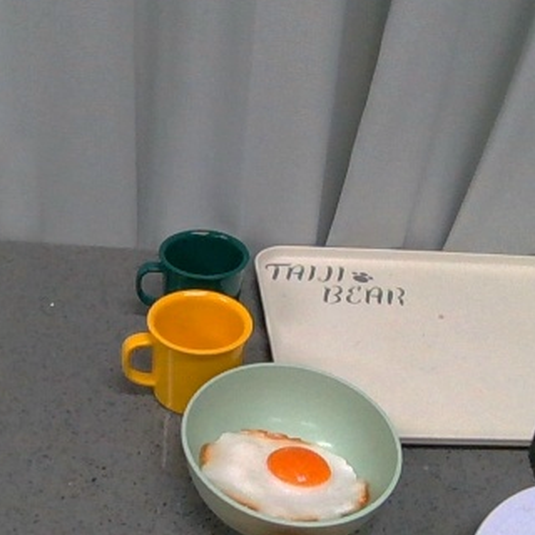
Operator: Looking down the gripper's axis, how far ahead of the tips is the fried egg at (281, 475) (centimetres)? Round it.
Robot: 23 centimetres
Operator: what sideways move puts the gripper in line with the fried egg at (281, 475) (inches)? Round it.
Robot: 2 inches right
